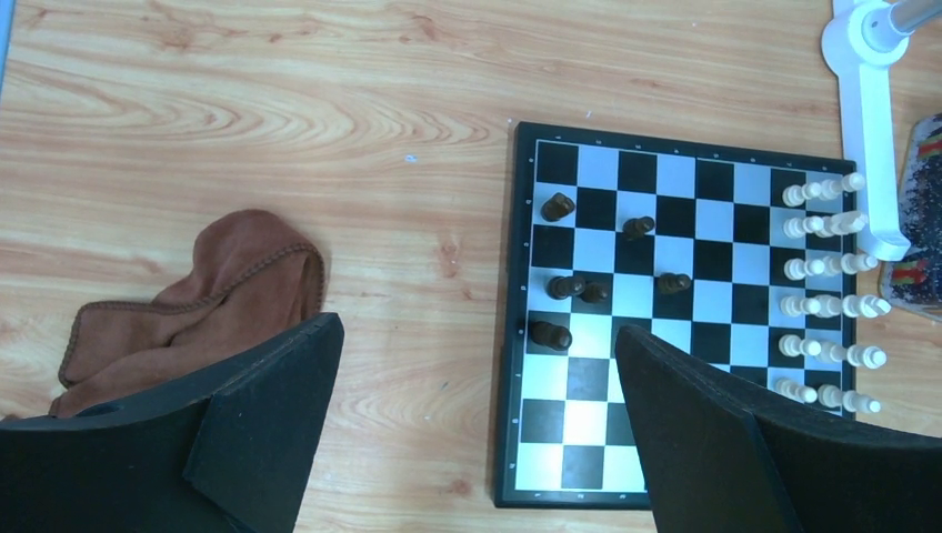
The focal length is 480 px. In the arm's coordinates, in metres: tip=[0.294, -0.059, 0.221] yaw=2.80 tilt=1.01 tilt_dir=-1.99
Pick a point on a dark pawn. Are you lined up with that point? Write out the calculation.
Dark pawn: at (551, 335)
Spot straight below the gripper: (446, 331)
Error right in the image ≈ 0.065 m
Error up in the image ≈ -0.003 m
Image right, in the arm's axes = (cos(yaw), sin(yaw)) = (cos(2.80), sin(2.80)) = (-0.942, 0.335)
Image up, in the arm's axes = (-sin(yaw), cos(yaw)) = (-0.335, -0.942)
Move = error right × image right + error up × image up = 0.065 × (-0.942, 0.335) + (-0.003) × (-0.335, -0.942) = (-0.060, 0.025) m
Goal = tip + move = (0.294, -0.059) + (-0.060, 0.025) = (0.234, -0.034) m
Length of the move = √((-0.060)² + 0.025²) = 0.065 m
Lined up (within 0.02 m)? 0.065 ≥ 0.02, so no
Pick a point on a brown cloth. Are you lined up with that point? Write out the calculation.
Brown cloth: at (250, 293)
Spot straight below the gripper: (446, 331)
Error right in the image ≈ -0.127 m
Error up in the image ≈ 0.022 m
Image right, in the arm's axes = (cos(yaw), sin(yaw)) = (cos(2.80), sin(2.80)) = (-0.942, 0.335)
Image up, in the arm's axes = (-sin(yaw), cos(yaw)) = (-0.335, -0.942)
Move = error right × image right + error up × image up = -0.127 × (-0.942, 0.335) + 0.022 × (-0.335, -0.942) = (0.112, -0.063) m
Goal = tip + move = (0.294, -0.059) + (0.112, -0.063) = (0.406, -0.122) m
Length of the move = √(0.112² + (-0.063)²) = 0.129 m
Lined up (within 0.02 m)? 0.129 ≥ 0.02, so no
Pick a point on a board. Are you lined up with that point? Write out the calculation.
Board: at (708, 188)
Spot straight below the gripper: (446, 331)
Error right in the image ≈ 0.200 m
Error up in the image ≈ 0.113 m
Image right, in the arm's axes = (cos(yaw), sin(yaw)) = (cos(2.80), sin(2.80)) = (-0.942, 0.335)
Image up, in the arm's axes = (-sin(yaw), cos(yaw)) = (-0.335, -0.942)
Move = error right × image right + error up × image up = 0.200 × (-0.942, 0.335) + 0.113 × (-0.335, -0.942) = (-0.226, -0.039) m
Goal = tip + move = (0.294, -0.059) + (-0.226, -0.039) = (0.068, -0.098) m
Length of the move = √((-0.226)² + (-0.039)²) = 0.229 m
Lined up (within 0.02 m)? 0.229 ≥ 0.02, so no
